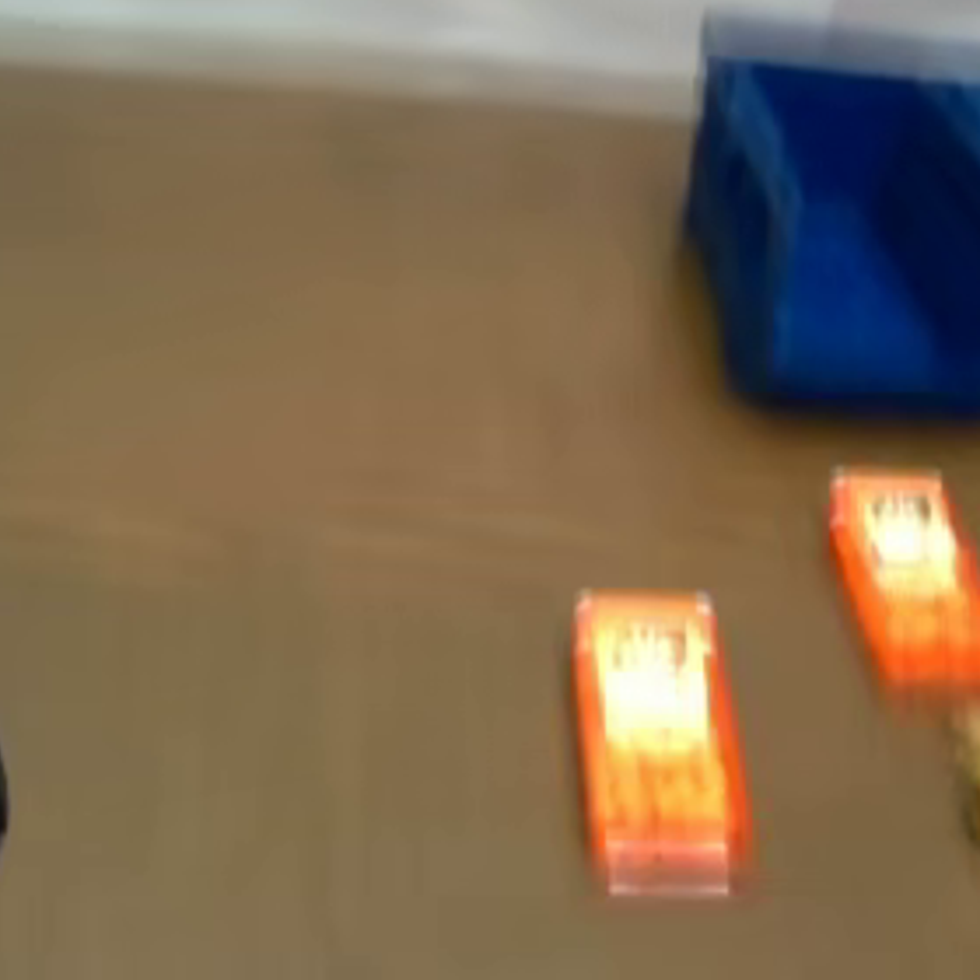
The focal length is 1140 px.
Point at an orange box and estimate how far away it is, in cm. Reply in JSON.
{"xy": [670, 817], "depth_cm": 25.9}
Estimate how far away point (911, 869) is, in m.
0.26
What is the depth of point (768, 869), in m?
0.26
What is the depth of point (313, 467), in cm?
34.2
